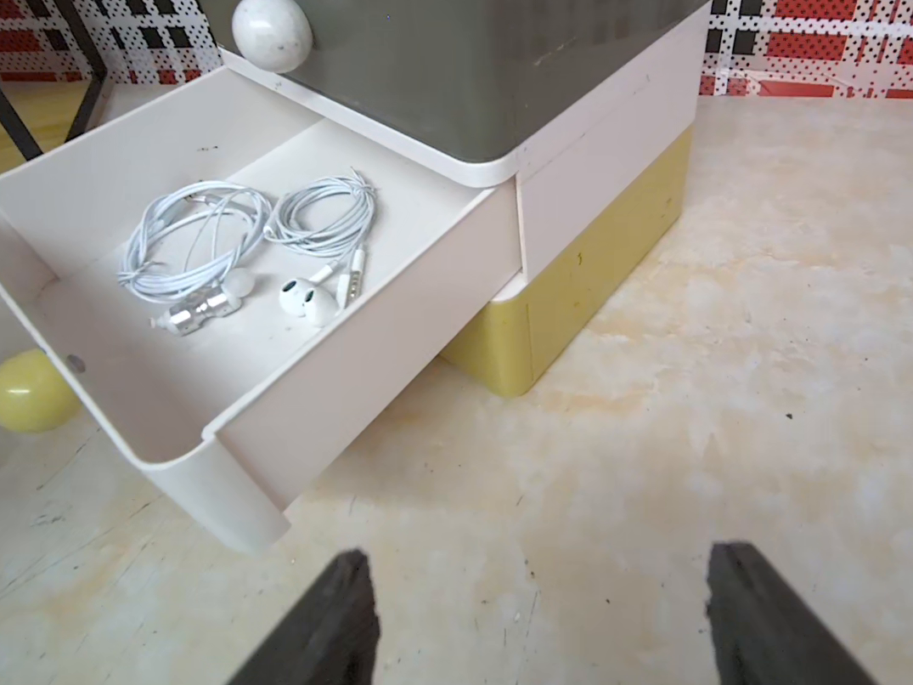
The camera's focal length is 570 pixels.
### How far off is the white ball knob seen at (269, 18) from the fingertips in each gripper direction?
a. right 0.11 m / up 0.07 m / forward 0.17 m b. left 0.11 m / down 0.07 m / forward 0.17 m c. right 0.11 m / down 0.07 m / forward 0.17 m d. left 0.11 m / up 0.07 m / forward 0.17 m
d.

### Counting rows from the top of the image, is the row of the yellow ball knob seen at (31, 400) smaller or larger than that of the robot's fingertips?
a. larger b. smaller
b.

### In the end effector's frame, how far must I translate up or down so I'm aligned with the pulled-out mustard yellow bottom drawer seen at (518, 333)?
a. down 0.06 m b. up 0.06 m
a.

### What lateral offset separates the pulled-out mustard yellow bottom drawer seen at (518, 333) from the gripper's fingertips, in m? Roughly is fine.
Left 0.01 m

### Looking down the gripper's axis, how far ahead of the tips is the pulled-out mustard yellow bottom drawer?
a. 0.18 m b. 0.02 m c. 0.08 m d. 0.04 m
a.

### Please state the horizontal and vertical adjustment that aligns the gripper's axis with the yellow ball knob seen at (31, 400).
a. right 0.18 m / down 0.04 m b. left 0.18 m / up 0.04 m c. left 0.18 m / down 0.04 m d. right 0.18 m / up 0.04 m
c.

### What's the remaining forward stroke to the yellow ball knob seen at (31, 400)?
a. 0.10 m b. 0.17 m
a.

